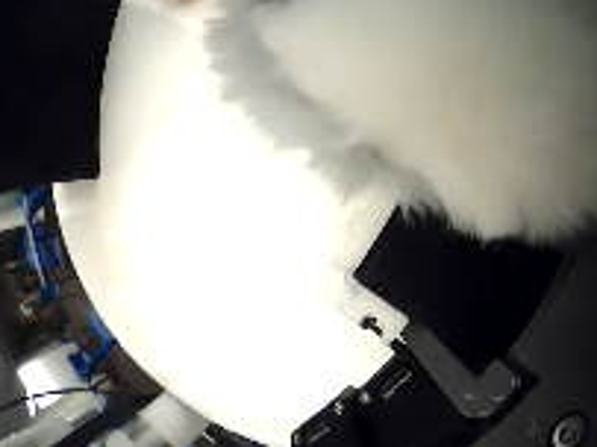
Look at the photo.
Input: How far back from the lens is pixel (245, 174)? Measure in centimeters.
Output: Somewhere near 12.8 centimeters.
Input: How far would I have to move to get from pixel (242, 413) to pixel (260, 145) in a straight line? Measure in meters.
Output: approx 0.266 meters
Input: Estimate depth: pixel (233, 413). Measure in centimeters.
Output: About 19.9 centimeters.
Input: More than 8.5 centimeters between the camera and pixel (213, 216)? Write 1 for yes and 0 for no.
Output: 1
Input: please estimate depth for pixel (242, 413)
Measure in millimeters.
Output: 191 millimeters or so.
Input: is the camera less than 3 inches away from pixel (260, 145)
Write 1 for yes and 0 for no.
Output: 0
